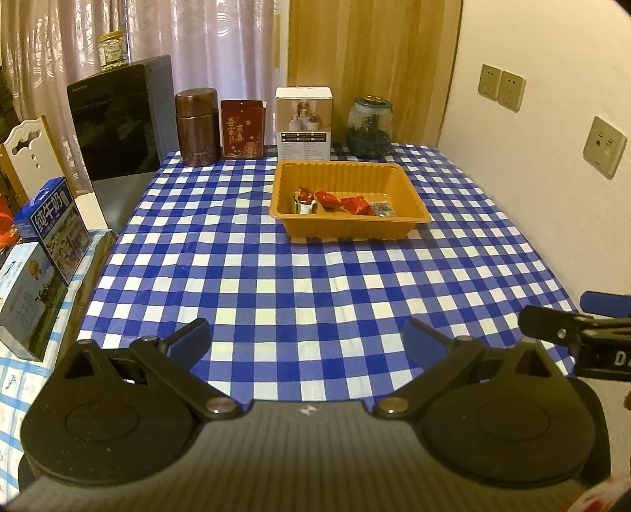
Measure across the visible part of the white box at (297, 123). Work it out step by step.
Real size ≈ 13.2 cm
Edges: (275, 123), (331, 123)
Size in the image = 331 - 275 = 56 px
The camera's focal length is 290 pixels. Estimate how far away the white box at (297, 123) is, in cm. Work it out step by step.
Depth = focal length * real size / size in the image = 290 * 13.2 / 56 = 68.4 cm
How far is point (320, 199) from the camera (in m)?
0.59
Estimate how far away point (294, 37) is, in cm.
61.8
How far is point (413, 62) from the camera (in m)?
0.69
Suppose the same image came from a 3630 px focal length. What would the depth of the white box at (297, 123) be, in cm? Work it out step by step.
Depth = focal length * real size / size in the image = 3630 * 13.2 / 56 = 855.6 cm
